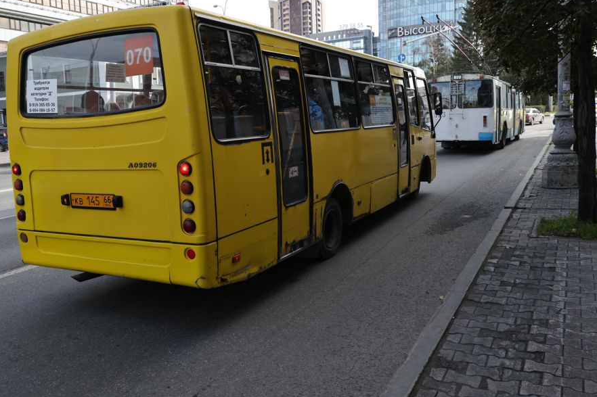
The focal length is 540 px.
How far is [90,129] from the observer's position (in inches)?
189

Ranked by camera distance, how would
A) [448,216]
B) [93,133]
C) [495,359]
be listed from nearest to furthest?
[495,359] → [93,133] → [448,216]

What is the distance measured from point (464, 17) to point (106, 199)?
2784 inches

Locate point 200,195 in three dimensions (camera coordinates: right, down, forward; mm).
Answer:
(-803, -23, 4397)

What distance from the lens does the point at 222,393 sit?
3692mm

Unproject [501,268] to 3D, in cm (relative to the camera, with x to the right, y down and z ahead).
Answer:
(226, 77, 624)

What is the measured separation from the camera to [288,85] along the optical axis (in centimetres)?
591

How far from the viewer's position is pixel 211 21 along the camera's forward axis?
15.5 ft

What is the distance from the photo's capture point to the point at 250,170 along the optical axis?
502cm

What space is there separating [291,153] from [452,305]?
2219mm

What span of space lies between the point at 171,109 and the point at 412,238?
471 centimetres

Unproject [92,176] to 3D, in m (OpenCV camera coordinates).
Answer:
(-1.89, -0.20, 4.86)

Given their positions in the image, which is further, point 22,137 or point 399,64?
point 399,64

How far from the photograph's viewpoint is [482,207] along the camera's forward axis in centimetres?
1031

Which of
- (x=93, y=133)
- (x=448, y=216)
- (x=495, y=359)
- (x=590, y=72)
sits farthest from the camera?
(x=448, y=216)

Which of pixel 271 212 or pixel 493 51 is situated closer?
pixel 271 212

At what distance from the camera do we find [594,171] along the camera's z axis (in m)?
7.68

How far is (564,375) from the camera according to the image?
3761 millimetres

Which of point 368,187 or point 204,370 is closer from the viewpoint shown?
point 204,370

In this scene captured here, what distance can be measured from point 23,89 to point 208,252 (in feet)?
8.73

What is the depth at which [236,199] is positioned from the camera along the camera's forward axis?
15.8 feet

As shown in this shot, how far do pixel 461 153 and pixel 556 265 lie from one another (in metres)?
17.1

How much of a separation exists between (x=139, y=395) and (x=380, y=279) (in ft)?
10.5
